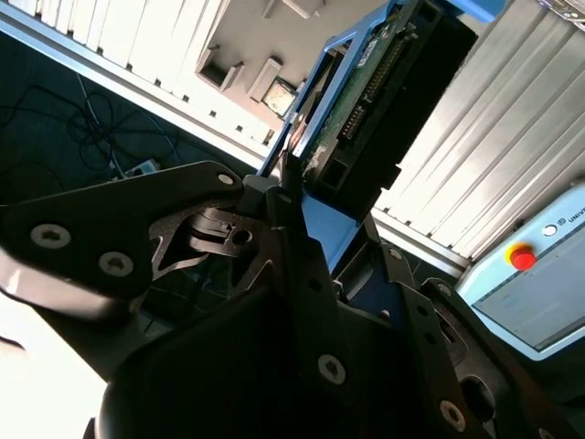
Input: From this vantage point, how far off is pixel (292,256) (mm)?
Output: The distance from the camera to pixel (292,256) is 91 millimeters.
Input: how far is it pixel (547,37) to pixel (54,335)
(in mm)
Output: Pixel (547,37) and pixel (54,335) are 533 millimeters apart.
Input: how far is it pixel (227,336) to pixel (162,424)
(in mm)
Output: Taking depth into account, pixel (227,336) and pixel (162,424) are 20 millimeters apart.
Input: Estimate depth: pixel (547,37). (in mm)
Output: Pixel (547,37) sits 410 millimeters from the camera.
